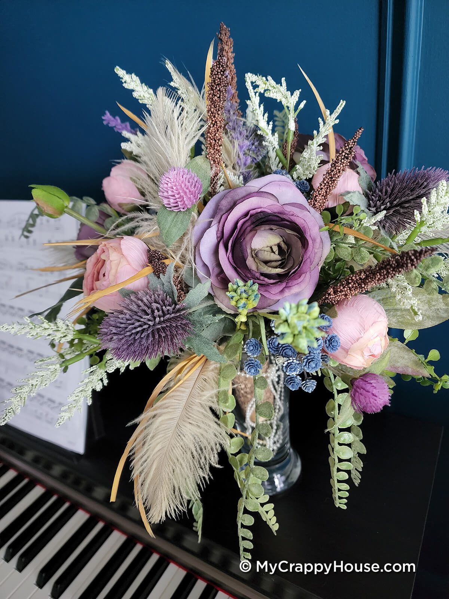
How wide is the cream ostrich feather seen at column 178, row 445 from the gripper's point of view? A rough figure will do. 0.06 m
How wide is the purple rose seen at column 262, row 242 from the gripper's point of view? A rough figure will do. 0.09 m
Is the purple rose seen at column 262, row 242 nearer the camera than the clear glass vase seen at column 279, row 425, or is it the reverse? the purple rose
